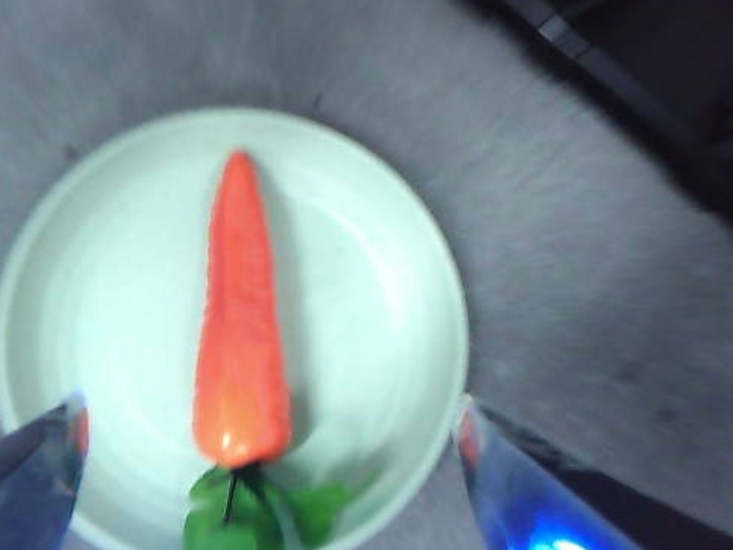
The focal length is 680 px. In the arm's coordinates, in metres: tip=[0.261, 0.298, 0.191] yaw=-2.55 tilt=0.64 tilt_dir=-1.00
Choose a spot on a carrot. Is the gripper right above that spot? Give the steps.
Carrot: at (241, 317)
Spot straight below the gripper: (265, 445)
Offset right in the image ≈ -0.011 m
Offset up in the image ≈ 0.050 m
Image right, in the arm's axes = (cos(yaw), sin(yaw)) = (cos(-2.55), sin(-2.55)) = (-0.830, -0.558)
Image up, in the arm's axes = (-sin(yaw), cos(yaw)) = (0.558, -0.830)
Move = offset right × image right + offset up × image up = -0.011 × (-0.830, -0.558) + 0.050 × (0.558, -0.830) = (0.037, -0.035) m
Target = tip + move = (0.261, 0.298) + (0.037, -0.035) = (0.298, 0.263) m
Length of the move = √(0.037² + (-0.035)²) = 0.051 m
Lined up (within 0.02 m)? 0.051 ≥ 0.02, so no
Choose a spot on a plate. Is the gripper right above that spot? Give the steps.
Plate: at (114, 288)
Spot straight below the gripper: (265, 445)
Offset right in the image ≈ -0.071 m
Offset up in the image ≈ 0.070 m
Image right, in the arm's axes = (cos(yaw), sin(yaw)) = (cos(-2.55), sin(-2.55)) = (-0.830, -0.558)
Image up, in the arm's axes = (-sin(yaw), cos(yaw)) = (0.558, -0.830)
Move = offset right × image right + offset up × image up = -0.071 × (-0.830, -0.558) + 0.070 × (0.558, -0.830) = (0.098, -0.018) m
Target = tip + move = (0.261, 0.298) + (0.098, -0.018) = (0.359, 0.280) m
Length of the move = √(0.098² + (-0.018)²) = 0.100 m
Lined up (within 0.02 m)? 0.100 ≥ 0.02, so no
